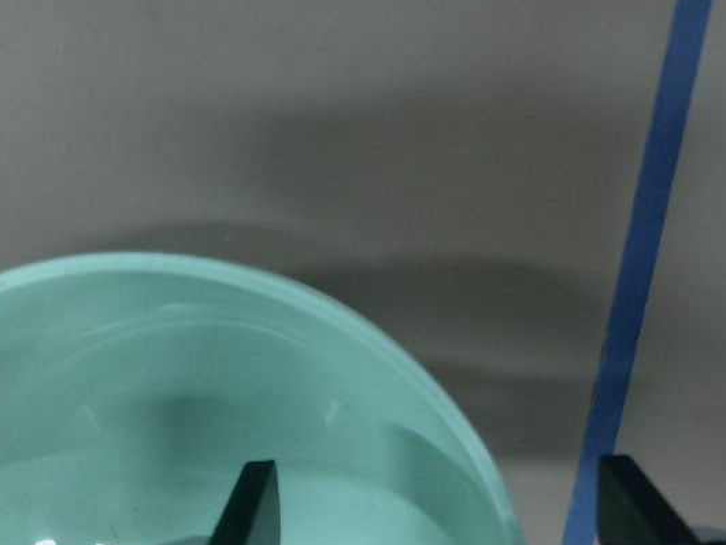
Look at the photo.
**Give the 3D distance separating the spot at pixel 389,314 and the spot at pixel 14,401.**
Around 10.0 cm

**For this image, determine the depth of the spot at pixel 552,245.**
Around 17.8 cm

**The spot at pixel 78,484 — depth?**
Around 18.1 cm

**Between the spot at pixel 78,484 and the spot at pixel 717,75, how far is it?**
Around 20.9 cm

